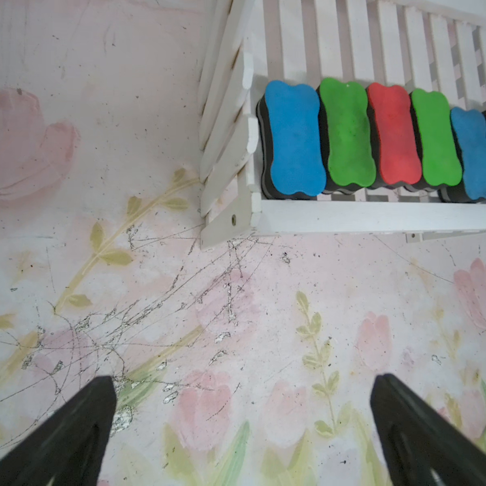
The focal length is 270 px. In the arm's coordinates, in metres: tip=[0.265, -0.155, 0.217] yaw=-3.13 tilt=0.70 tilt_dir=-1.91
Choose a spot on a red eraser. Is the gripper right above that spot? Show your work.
Red eraser: at (390, 100)
Spot straight below the gripper: (190, 324)
Gap right in the picture ≈ 0.124 m
Gap up in the picture ≈ 0.160 m
Picture right, in the arm's axes = (cos(yaw), sin(yaw)) = (cos(-3.13), sin(-3.13)) = (-1.000, -0.012)
Picture up, in the arm's axes = (-sin(yaw), cos(yaw)) = (0.012, -1.000)
Move = gap right × picture right + gap up × picture up = 0.124 × (-1.000, -0.012) + 0.160 × (0.012, -1.000) = (-0.122, -0.161) m
New position = tip + move = (0.265, -0.155) + (-0.122, -0.161) = (0.143, -0.316) m
Distance to move = √((-0.122)² + (-0.161)²) = 0.202 m
Lined up (within 0.02 m)? 0.202 ≥ 0.02, so no
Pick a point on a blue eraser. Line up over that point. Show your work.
Blue eraser: at (287, 108)
Spot straight below the gripper: (190, 324)
Gap right in the picture ≈ 0.043 m
Gap up in the picture ≈ 0.140 m
Picture right, in the arm's axes = (cos(yaw), sin(yaw)) = (cos(-3.13), sin(-3.13)) = (-1.000, -0.012)
Picture up, in the arm's axes = (-sin(yaw), cos(yaw)) = (0.012, -1.000)
Move = gap right × picture right + gap up × picture up = 0.043 × (-1.000, -0.012) + 0.140 × (0.012, -1.000) = (-0.041, -0.141) m
New position = tip + move = (0.265, -0.155) + (-0.041, -0.141) = (0.224, -0.296) m
Distance to move = √((-0.041)² + (-0.141)²) = 0.147 m
Lined up already (within 0.02 m)? 0.147 ≥ 0.02, so no
